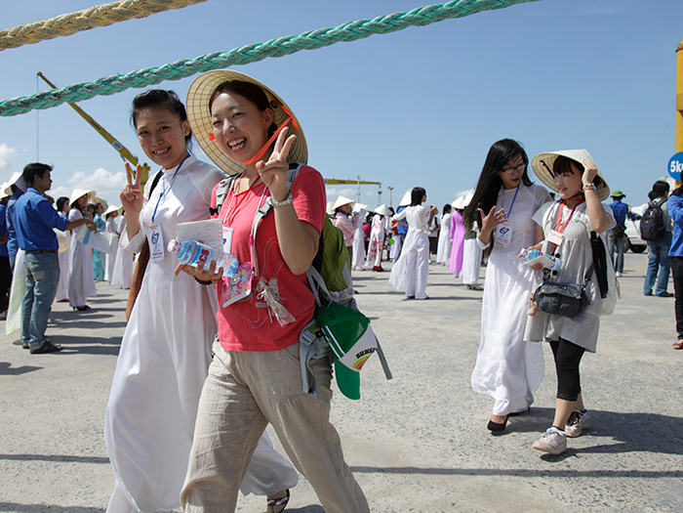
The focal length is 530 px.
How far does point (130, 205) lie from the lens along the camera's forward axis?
8.51 feet

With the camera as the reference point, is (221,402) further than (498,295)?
No

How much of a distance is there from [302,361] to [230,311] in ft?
1.08

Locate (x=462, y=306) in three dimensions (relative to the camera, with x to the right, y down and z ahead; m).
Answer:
(2.07, 0.85, 9.01)

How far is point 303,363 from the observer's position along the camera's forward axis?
1.79 metres

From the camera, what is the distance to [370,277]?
14.8m

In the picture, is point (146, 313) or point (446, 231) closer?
point (146, 313)

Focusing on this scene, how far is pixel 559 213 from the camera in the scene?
3375 millimetres

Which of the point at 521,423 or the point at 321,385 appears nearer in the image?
the point at 321,385

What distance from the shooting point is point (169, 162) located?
8.32ft

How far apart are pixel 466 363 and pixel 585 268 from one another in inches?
84.9

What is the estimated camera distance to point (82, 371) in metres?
5.16

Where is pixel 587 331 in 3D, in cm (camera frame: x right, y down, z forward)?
(149, 46, 318)

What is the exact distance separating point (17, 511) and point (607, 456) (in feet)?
10.5

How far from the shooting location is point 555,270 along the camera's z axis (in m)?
3.26

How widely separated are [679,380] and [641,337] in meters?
1.85

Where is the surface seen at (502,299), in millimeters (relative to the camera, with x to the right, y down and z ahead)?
(1120, 300, 3664)

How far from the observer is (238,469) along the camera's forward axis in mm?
1896

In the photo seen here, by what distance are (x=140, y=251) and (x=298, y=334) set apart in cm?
119

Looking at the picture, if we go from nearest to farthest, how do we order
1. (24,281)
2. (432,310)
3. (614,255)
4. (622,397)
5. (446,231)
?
1. (622,397)
2. (24,281)
3. (432,310)
4. (614,255)
5. (446,231)

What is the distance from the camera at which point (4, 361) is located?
5668 millimetres

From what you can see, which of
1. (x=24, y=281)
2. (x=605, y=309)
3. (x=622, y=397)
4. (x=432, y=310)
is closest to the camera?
(x=605, y=309)

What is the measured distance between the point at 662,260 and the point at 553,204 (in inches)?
328
